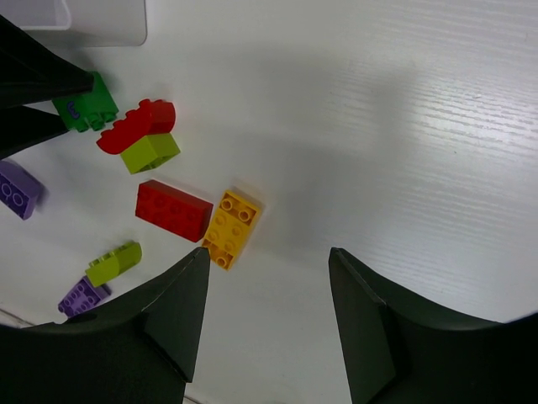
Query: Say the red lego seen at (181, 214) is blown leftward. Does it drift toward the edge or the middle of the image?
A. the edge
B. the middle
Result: A
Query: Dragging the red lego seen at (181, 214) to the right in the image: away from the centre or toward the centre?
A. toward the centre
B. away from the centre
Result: A
